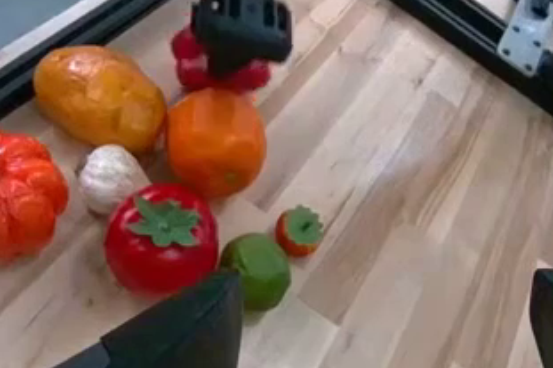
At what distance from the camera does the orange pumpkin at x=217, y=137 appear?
37.8 cm
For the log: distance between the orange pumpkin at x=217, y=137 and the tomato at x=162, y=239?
8.3 cm
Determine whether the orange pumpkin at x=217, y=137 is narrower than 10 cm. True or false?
True
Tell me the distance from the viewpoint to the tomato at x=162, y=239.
32.7 cm
